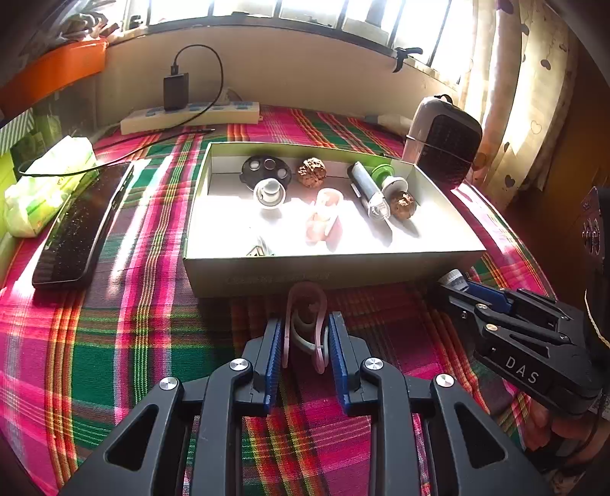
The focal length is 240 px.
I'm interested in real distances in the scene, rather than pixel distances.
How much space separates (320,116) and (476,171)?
38.1 centimetres

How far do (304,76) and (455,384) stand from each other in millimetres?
565

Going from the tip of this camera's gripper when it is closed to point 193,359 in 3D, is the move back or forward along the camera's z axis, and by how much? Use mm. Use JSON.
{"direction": "back", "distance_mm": 22}

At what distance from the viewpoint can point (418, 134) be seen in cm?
26.2

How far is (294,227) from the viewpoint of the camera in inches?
7.32

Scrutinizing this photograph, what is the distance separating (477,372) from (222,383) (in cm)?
17.9

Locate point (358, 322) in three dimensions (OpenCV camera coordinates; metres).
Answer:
(0.035, 0.040, 0.144)

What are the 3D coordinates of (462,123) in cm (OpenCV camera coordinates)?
(21.9, -19.0, 23.1)

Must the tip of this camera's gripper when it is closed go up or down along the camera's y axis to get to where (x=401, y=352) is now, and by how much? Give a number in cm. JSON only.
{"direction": "down", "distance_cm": 2.5}

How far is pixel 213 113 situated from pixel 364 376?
1.320 ft

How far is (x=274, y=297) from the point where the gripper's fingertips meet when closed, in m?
0.025

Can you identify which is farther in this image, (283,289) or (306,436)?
(283,289)

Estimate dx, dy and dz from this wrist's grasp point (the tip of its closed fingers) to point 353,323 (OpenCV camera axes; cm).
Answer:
(3.1, 0.6, 1.2)

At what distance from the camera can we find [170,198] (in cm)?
18.6

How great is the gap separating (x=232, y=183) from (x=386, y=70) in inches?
20.15

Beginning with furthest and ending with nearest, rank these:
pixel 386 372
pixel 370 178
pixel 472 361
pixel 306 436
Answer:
pixel 370 178
pixel 472 361
pixel 306 436
pixel 386 372

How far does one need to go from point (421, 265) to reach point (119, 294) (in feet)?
0.691

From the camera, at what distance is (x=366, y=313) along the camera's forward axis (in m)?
0.150

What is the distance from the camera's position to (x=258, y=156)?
205 mm

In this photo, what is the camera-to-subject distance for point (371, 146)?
1.230 ft

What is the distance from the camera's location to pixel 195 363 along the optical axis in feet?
0.354

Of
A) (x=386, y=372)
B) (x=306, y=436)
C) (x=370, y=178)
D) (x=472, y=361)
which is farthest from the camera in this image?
(x=370, y=178)

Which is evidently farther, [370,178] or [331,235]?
[370,178]

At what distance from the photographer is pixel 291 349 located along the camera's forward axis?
0.408 feet

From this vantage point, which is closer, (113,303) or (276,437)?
(276,437)

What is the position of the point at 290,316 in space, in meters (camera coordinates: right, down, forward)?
(-0.008, 0.031, 0.124)

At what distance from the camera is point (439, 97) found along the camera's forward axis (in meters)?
0.256
